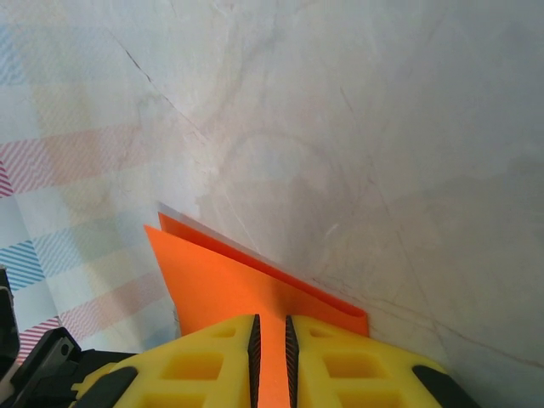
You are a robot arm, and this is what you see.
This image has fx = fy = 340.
The distance from the camera to the point at 61,96 is 19 cm.
The point at 61,96 and the point at 219,17 sit about 15 cm from each other.
The distance separating the point at 425,65 and the point at 141,241 is roughly 15 cm.
